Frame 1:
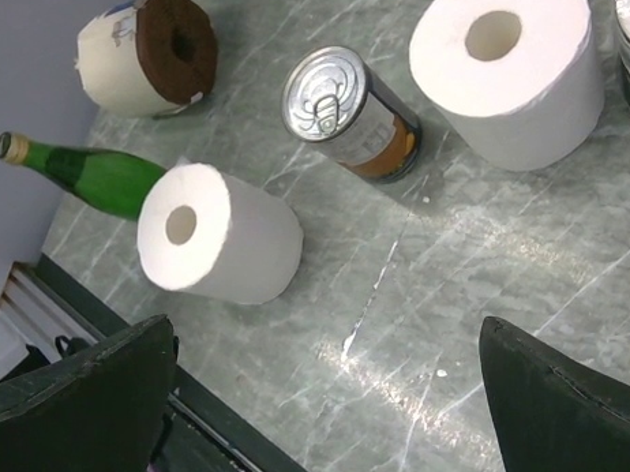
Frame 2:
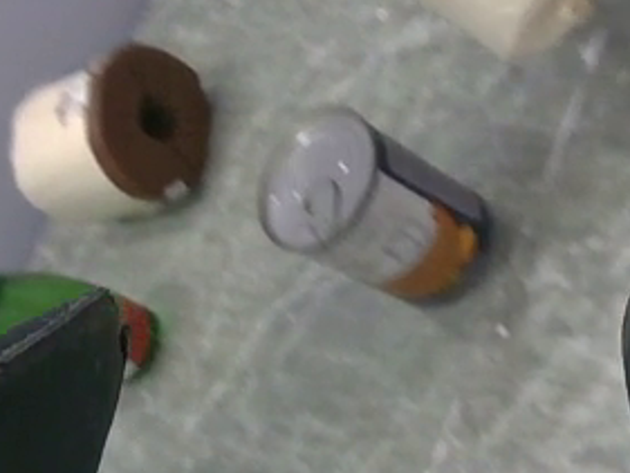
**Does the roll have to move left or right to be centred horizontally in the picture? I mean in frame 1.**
left

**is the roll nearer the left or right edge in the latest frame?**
left

